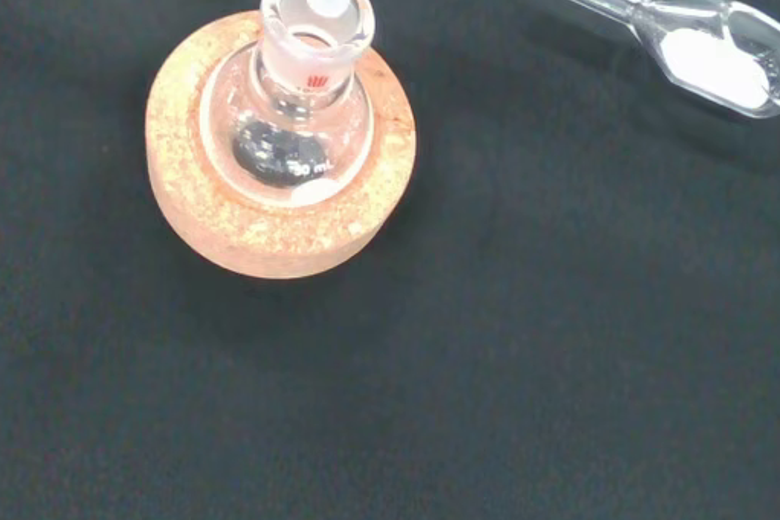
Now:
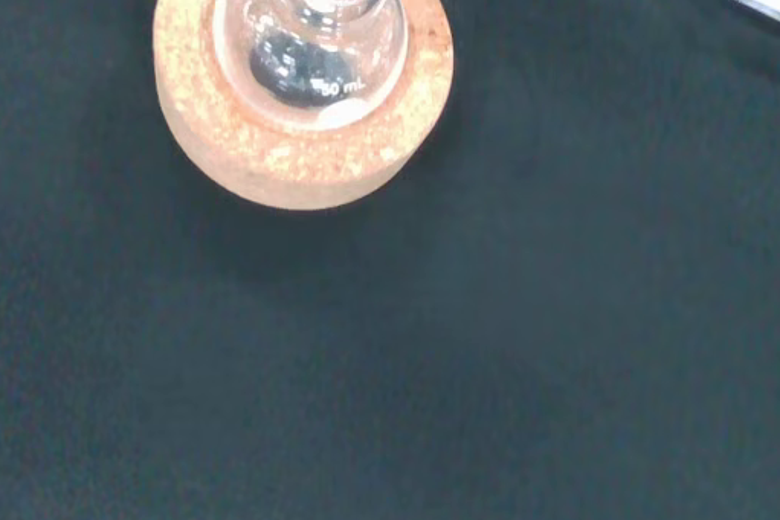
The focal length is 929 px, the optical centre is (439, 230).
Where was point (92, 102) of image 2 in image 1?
[88, 184]
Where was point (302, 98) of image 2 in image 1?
[279, 178]
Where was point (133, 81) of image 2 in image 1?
[126, 164]
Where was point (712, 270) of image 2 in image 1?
[659, 331]
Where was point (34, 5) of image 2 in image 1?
[37, 97]
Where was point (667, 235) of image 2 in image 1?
[617, 299]
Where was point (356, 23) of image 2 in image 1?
[326, 111]
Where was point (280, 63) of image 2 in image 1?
[258, 148]
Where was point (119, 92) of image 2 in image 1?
[113, 174]
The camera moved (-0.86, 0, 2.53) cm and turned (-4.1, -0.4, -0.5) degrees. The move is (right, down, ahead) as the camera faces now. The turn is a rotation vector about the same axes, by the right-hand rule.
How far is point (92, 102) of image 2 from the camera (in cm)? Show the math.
Same point in image 1: (88, 184)
Lens distortion: small
Corrected for the turn = (88, 184) rotated by (4.1, 0.4, 0.5) degrees = (94, 114)
Shift in y = 114 - 102 = 12 px
Pixels from centre = 114 - 230 = -116 px
Depth = (focal length × move down - pixels from centre × move ahead) / shift = (929 × 0 - (-116) × 2.53) / 12 = (0 - (-293.48)) / 12 = 293.48 / 12 = 24.5 cm
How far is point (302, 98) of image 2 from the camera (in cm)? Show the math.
Same point in image 1: (279, 178)
Lens distortion: small
Corrected for the turn = (279, 178) rotated by (4.1, 0.4, 0.5) degrees = (285, 110)
Shift in x = 285 - 302 = -17 px
Pixels from centre = 285 - 439 = -154 px
Depth = (focal length × move right - pixels from centre × move ahead) / shift = (929 × (-0.86) - (-154) × 2.53) / (-17) = (-798.94 - (-389.62)) / (-17) = -409.32 / (-17) = 24.1 cm
